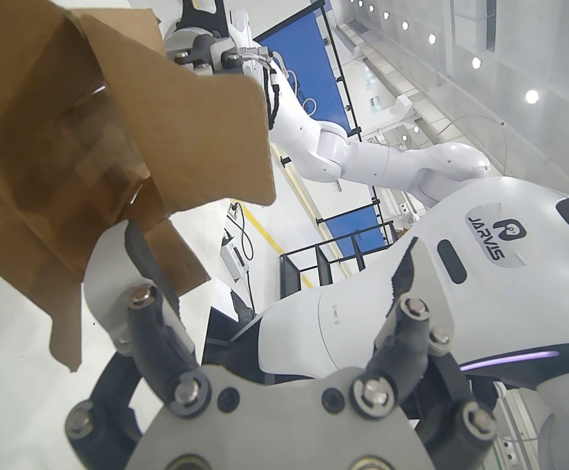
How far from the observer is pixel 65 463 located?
0.638 feet

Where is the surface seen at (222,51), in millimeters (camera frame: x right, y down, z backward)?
(-41, -123, -156)

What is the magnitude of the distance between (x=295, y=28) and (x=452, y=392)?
3.063m

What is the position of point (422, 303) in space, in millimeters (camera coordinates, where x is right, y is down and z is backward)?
(47, 23, -83)

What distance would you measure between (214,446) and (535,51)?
495.7cm

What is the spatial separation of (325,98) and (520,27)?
291.0 cm

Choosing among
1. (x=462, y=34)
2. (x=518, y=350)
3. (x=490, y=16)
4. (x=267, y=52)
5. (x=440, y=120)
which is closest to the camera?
(x=267, y=52)

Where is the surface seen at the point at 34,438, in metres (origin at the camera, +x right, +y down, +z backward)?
(-0.208, 0.170, -0.180)

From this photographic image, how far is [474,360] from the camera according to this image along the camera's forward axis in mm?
309

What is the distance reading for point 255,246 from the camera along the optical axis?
206.0 centimetres

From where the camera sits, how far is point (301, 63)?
8.328 ft

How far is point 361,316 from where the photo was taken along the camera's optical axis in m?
0.442

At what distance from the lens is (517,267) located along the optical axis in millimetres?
273

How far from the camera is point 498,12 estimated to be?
9.756 ft

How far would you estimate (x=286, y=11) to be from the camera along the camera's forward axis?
2.238 meters

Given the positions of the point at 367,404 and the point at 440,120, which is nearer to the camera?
the point at 367,404

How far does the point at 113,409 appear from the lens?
70 millimetres

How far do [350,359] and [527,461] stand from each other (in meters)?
5.459

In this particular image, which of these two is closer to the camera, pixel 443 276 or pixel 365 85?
pixel 443 276

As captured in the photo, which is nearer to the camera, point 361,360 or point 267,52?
point 267,52

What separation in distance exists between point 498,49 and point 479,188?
4903mm

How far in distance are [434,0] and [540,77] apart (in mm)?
2250

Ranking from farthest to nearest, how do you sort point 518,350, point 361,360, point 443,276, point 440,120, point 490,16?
point 440,120
point 490,16
point 361,360
point 443,276
point 518,350
